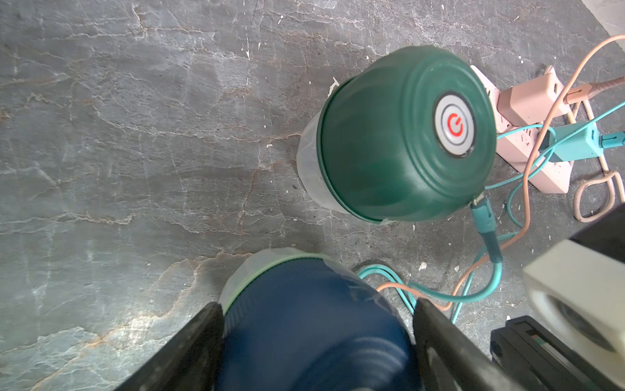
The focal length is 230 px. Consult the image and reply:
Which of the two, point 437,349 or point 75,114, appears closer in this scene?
point 437,349

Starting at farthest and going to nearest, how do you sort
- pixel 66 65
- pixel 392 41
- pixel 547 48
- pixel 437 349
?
pixel 547 48
pixel 392 41
pixel 66 65
pixel 437 349

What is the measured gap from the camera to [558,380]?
3.82 inches

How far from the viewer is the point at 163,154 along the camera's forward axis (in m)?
0.157

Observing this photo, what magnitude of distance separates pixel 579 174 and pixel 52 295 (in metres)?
0.649

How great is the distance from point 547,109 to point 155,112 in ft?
1.163

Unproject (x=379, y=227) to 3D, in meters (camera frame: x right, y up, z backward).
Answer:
(0.064, -0.028, -0.222)

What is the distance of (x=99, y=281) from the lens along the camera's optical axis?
14.4cm

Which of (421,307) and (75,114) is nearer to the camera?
(421,307)

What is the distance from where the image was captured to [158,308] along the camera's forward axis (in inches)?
6.09

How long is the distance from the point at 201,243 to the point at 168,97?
97 millimetres

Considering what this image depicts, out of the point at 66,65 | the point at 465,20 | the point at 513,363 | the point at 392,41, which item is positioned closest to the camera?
the point at 513,363

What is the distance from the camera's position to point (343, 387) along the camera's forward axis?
7.3 centimetres

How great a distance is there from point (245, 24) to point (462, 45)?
0.864 feet

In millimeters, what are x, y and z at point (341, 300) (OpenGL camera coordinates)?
(11, -36, -86)

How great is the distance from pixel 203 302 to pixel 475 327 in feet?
0.956

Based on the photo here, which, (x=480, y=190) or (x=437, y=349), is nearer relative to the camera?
(x=437, y=349)

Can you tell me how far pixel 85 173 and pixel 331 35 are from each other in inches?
8.26

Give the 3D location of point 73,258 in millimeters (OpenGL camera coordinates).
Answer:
(-139, -34, -140)

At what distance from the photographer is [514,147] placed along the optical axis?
27.0 centimetres

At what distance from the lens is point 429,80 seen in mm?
96

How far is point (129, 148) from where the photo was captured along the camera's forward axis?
0.493 feet

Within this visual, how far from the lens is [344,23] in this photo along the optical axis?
21.3 cm
